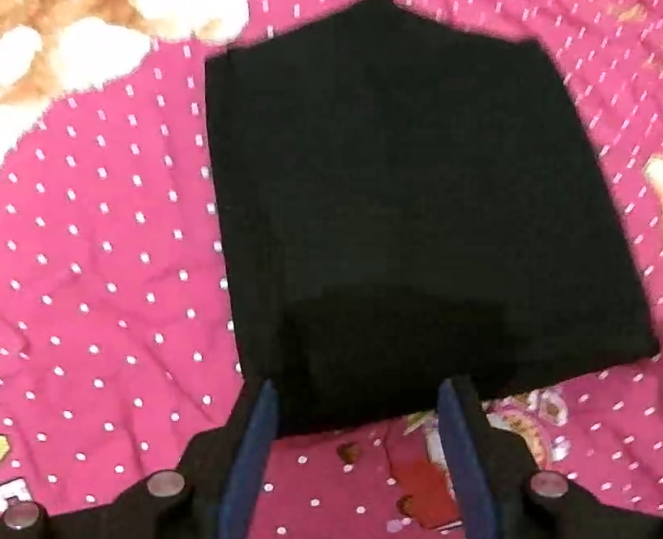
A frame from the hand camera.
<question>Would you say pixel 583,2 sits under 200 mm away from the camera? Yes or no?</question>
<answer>No</answer>
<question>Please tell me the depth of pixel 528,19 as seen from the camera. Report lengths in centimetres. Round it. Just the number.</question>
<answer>30</answer>
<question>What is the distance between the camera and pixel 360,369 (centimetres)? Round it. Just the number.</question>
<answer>21</answer>
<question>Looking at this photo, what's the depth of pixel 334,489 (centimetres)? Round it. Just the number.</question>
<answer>20</answer>
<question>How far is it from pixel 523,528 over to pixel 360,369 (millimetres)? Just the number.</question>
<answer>142</answer>
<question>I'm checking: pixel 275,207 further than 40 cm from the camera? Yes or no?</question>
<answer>No</answer>
